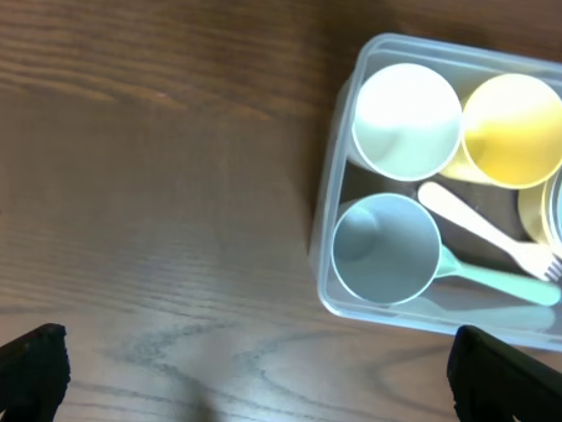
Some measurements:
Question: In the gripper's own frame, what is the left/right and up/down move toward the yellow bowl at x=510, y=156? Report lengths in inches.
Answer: 7.1 to the right, then 0.8 down

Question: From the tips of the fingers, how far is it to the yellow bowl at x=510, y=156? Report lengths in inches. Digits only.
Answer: 10.5

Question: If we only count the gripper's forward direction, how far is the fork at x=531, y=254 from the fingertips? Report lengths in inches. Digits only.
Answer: 9.2

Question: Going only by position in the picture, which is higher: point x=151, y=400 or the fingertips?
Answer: the fingertips

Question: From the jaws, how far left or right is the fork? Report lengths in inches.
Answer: 9.9 to the right

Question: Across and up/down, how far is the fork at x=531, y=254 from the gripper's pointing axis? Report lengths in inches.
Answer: 9.9 to the right, then 5.0 down

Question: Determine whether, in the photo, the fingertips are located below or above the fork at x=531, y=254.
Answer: below

